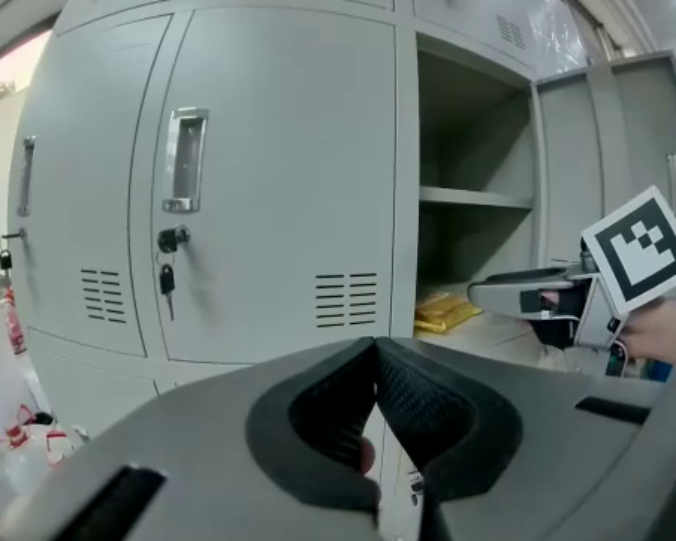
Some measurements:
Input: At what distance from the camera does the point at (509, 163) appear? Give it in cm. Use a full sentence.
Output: The distance between the camera and the point at (509, 163) comes out to 35.8cm.
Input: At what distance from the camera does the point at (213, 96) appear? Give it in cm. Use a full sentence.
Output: The distance between the camera and the point at (213, 96) comes out to 17.7cm.
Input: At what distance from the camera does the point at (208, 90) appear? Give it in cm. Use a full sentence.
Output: The distance between the camera and the point at (208, 90) comes out to 17.4cm.
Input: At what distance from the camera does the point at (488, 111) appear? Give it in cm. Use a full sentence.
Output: The distance between the camera and the point at (488, 111) comes out to 37.7cm.
